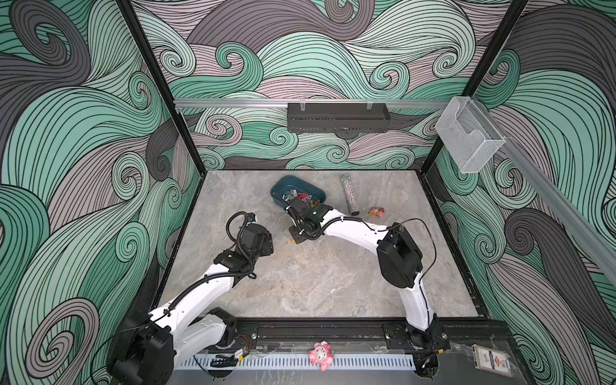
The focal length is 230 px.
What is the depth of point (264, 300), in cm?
82.6
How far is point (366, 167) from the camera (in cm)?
126.2
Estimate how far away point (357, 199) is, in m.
1.118
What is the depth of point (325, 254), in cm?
93.9
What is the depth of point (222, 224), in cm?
103.2
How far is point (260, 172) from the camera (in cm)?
123.2
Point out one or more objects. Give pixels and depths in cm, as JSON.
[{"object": "teal storage box", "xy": [281, 184], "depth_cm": 110.4}, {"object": "pink strawberry bear toy", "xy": [379, 211], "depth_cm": 102.3}, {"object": "rhinestone silver microphone", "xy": [346, 178], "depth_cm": 114.4}]
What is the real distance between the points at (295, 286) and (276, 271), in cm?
9.4
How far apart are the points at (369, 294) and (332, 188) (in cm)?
50.7
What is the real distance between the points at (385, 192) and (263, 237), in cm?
71.8
